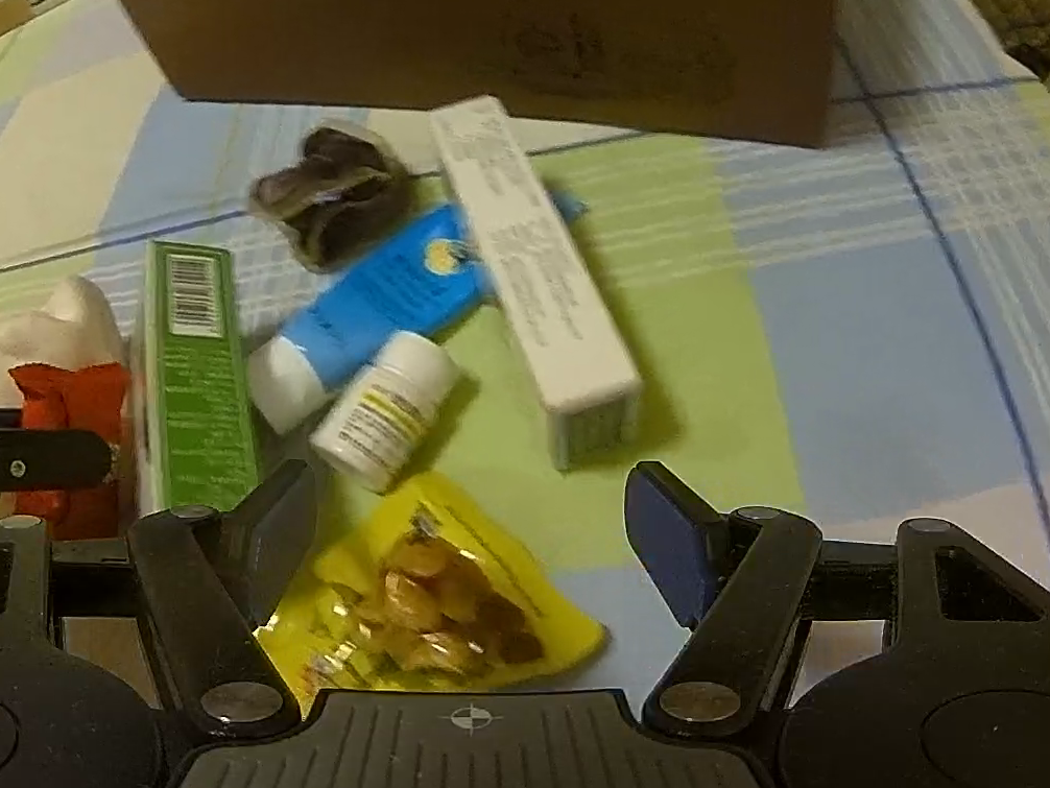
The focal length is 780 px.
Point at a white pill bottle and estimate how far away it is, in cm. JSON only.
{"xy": [384, 409], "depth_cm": 23.7}
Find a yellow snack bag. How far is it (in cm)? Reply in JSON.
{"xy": [442, 602], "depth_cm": 20.3}
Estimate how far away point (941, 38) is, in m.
0.31
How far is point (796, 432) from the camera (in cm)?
22.3
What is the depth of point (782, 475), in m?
0.22
